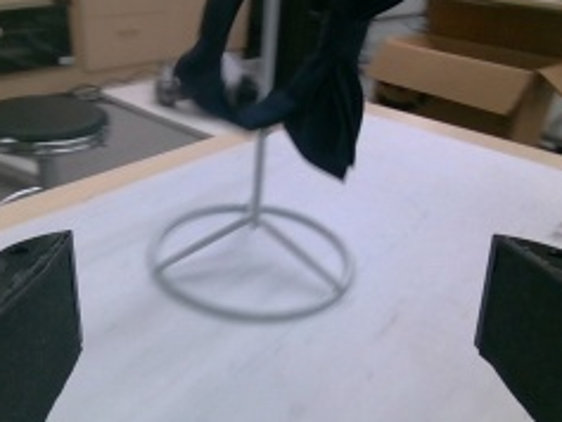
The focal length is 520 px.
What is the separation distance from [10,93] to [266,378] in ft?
8.723

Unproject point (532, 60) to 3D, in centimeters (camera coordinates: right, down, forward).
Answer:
(83.7, -50.4, 184.8)

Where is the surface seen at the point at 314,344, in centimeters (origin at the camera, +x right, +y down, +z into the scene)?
(1.8, 7.4, 28.4)

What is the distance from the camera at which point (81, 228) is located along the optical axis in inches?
14.15

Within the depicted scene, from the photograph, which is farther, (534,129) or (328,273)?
(534,129)

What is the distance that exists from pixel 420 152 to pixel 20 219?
0.402 m

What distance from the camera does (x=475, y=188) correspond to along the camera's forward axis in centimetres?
50.1

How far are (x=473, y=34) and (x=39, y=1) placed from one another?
149.8 cm

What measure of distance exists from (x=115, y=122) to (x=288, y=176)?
2.156 meters

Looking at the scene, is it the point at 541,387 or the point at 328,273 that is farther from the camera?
the point at 328,273

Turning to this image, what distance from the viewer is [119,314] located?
0.285 m

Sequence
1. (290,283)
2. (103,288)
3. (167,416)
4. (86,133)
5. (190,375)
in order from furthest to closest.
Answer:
1. (86,133)
2. (290,283)
3. (103,288)
4. (190,375)
5. (167,416)

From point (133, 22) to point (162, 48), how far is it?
26.8 centimetres

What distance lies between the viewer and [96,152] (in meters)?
2.089

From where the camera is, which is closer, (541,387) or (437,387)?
(541,387)

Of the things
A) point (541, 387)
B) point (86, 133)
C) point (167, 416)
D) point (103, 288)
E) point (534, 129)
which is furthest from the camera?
point (534, 129)

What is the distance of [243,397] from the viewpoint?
0.801ft

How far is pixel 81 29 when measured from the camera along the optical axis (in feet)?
8.695

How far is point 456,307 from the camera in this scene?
331 mm

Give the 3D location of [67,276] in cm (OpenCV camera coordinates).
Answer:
(-3.9, 1.2, 9.0)

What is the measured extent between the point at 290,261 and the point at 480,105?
1.485m

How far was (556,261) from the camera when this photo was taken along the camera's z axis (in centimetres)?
8.9

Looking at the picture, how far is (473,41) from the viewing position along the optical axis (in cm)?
200.6
